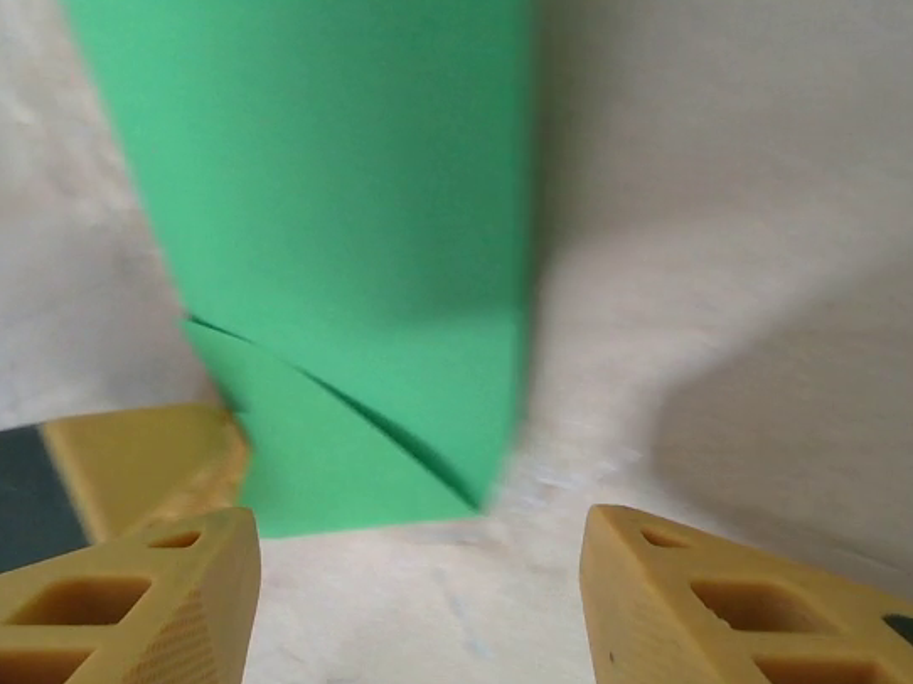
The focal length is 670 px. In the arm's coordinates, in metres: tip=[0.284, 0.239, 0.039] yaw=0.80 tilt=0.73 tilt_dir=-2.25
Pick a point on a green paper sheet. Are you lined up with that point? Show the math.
Green paper sheet: pixel (310, 61)
Spot straight below the gripper: (531, 438)
Offset right in the picture ~ -0.042 m
Offset up in the picture ~ 0.056 m
Picture right, in the arm's axes = (cos(yaw), sin(yaw)) = (cos(0.80), sin(0.80)) = (0.697, 0.717)
Picture up, in the arm's axes = (-sin(yaw), cos(yaw)) = (-0.717, 0.697)
Move = offset right * picture right + offset up * picture up = -0.042 * (0.697, 0.717) + 0.056 * (-0.717, 0.697) = (-0.069, 0.009) m
Goal = tip + move = (0.284, 0.239) + (-0.069, 0.009) = (0.215, 0.248) m
Distance to move = sqrt((-0.069)**2 + 0.009**2) = 0.070 m
Lined up (within 0.02 m)? 0.070 >= 0.02, so no
